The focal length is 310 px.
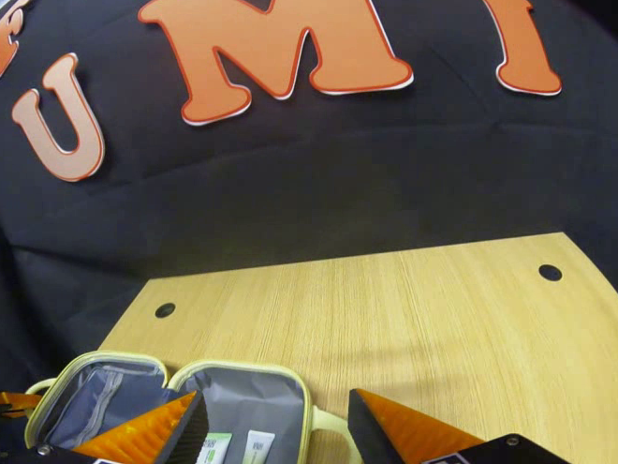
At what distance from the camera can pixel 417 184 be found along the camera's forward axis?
0.514 metres

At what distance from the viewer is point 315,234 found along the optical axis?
23.76 inches

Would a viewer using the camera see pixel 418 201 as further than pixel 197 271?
No

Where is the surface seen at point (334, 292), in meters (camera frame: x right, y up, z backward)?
(0.052, -0.133, -0.575)

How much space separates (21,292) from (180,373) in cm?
72.7

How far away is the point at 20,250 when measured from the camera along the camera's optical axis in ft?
1.855

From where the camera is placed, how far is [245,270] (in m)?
0.703

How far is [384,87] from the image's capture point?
40.3 cm

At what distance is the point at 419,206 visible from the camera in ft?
1.789

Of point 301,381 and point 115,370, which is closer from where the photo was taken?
point 301,381

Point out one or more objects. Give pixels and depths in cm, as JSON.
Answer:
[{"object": "wooden table", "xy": [417, 327], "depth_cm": 45.6}, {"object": "pale yellow suitcase", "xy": [241, 366], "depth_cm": 36.5}]

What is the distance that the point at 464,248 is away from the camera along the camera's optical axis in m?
0.611

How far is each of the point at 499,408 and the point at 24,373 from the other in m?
1.283

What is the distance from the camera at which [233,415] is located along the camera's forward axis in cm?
34.0

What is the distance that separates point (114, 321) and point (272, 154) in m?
0.708

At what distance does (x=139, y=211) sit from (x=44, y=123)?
334 millimetres

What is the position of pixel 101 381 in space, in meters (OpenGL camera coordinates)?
(-0.355, -0.285, -0.366)
